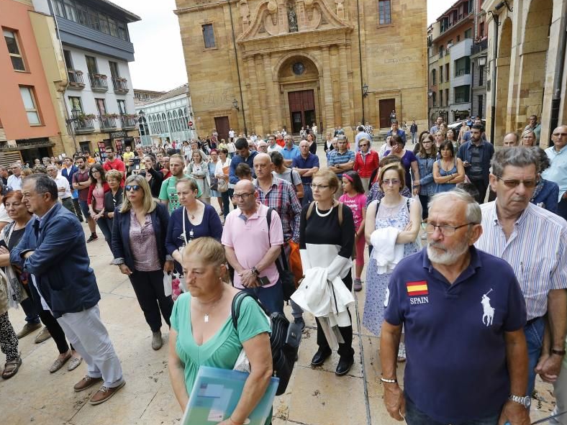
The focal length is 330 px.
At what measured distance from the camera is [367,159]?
6.30 m

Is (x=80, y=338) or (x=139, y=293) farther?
(x=139, y=293)

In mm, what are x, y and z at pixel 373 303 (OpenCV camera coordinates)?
(874, 884, 3106)

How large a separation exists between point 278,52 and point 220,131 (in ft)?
26.0

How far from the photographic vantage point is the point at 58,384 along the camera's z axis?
3.54 m

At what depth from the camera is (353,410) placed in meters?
2.72

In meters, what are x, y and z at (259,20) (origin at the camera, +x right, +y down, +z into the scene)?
(-1.77, -14.45, 25.05)

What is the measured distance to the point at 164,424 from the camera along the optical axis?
2.86m

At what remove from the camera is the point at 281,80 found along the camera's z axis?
89.0 feet

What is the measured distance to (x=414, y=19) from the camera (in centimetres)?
2350

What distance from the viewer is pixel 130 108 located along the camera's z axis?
91.3ft

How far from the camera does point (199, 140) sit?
25658mm

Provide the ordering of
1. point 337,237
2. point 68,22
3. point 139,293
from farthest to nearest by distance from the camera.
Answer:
point 68,22, point 139,293, point 337,237

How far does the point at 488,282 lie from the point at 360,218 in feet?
8.28

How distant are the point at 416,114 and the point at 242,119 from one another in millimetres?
13839

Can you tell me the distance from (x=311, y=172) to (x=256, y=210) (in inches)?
125

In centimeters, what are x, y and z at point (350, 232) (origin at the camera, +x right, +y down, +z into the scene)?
(61, 19, 298)

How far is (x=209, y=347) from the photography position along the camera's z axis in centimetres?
167

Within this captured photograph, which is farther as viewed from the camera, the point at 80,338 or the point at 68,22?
the point at 68,22

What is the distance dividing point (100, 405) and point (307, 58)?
27.0m

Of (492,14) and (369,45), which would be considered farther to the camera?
(369,45)

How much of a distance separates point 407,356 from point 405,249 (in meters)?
1.49

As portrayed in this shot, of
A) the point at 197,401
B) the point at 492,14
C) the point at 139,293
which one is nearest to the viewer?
the point at 197,401
